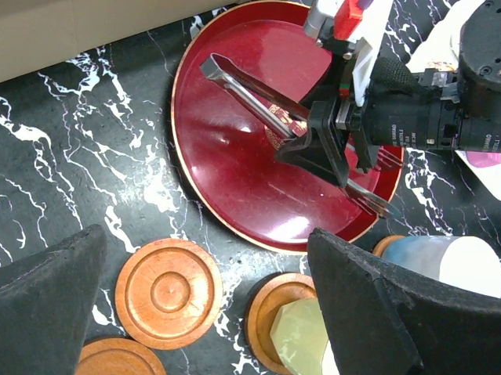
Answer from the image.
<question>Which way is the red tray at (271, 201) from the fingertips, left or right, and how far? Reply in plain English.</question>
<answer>I'd say 3 inches to the right.</answer>
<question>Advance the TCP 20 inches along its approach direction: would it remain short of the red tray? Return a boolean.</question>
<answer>False</answer>
